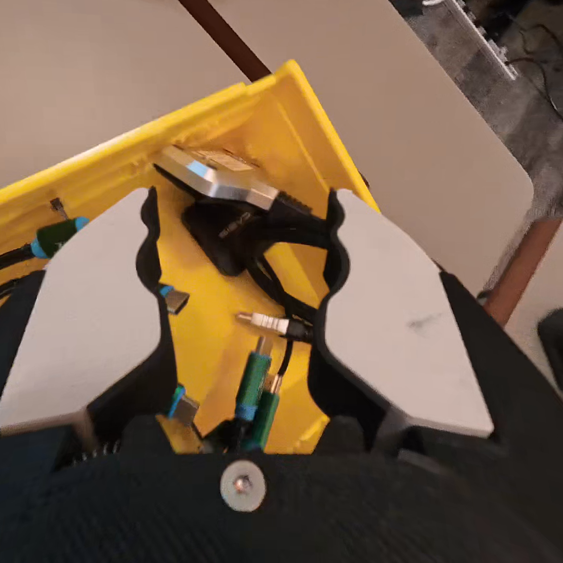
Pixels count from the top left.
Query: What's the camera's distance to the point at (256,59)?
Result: 29.6 centimeters
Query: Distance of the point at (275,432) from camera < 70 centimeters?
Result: yes
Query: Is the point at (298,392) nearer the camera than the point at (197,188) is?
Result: no
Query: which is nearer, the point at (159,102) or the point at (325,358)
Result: the point at (325,358)
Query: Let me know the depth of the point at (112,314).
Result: 7.8 centimeters
